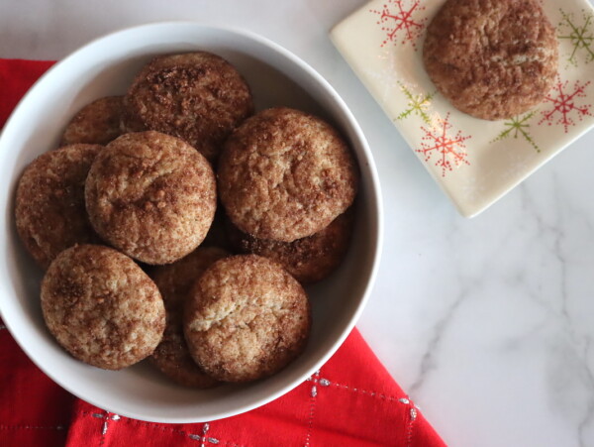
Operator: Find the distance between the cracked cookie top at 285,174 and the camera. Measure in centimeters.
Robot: 47.4 centimeters
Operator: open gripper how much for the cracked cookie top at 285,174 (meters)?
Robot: 0.073 meters
